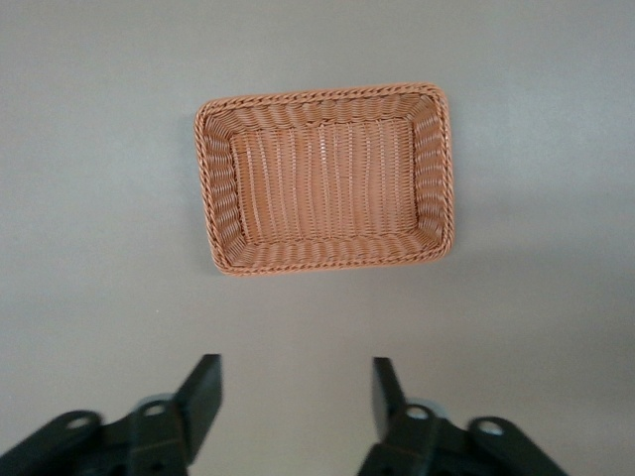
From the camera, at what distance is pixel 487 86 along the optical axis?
0.57m

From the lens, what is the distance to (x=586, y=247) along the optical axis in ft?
1.99

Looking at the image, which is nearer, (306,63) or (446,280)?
(306,63)

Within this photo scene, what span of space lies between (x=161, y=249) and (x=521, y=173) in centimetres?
57.3

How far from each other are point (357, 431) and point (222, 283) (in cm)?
34.1

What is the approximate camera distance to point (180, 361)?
0.63 m

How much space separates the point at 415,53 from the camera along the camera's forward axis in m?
0.56

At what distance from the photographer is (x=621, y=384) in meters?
0.64

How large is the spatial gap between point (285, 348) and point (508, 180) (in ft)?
1.45

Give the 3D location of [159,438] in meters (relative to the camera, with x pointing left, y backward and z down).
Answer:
(0.040, -0.095, 0.049)

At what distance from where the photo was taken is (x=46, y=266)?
607mm

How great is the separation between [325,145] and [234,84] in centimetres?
16.2

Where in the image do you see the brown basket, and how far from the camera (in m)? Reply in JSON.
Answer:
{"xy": [322, 178], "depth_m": 0.584}

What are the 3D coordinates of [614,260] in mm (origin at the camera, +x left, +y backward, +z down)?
(-469, -608, 29)

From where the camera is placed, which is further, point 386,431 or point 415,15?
point 415,15

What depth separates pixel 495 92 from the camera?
569 mm

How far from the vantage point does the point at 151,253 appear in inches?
23.89
